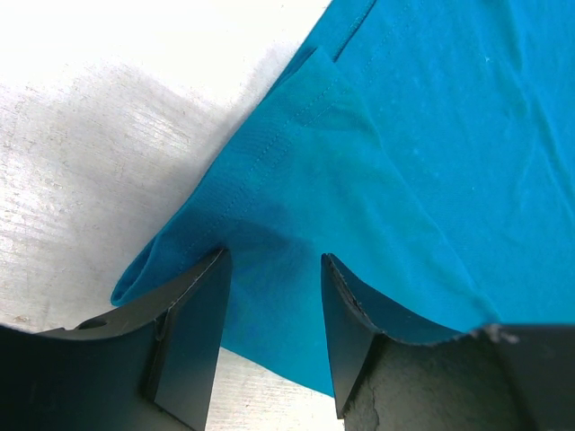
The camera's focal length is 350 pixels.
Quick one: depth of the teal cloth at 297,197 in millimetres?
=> 162
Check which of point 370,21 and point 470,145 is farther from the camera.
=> point 470,145
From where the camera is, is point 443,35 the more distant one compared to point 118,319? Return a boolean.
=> true
